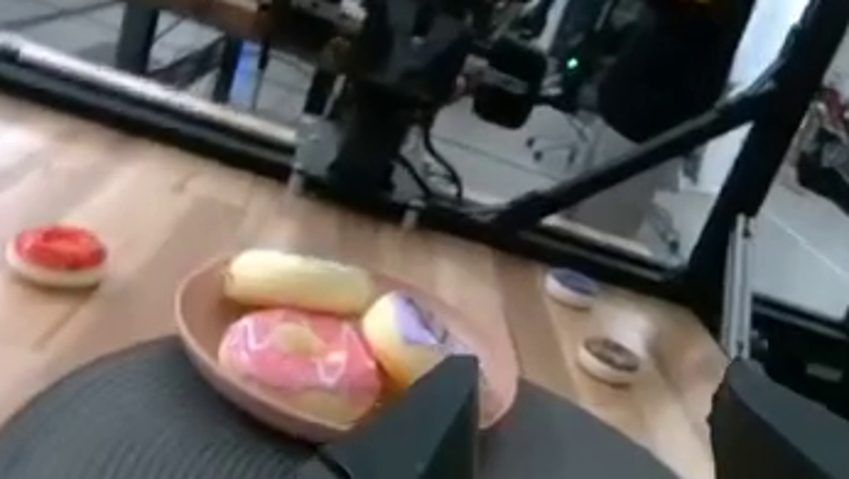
Query: Which of these is nearer to the robot's fingertips: the tiny red donut at column 60, row 246 or the pink donut at column 295, row 352?
Result: Nearer: the pink donut
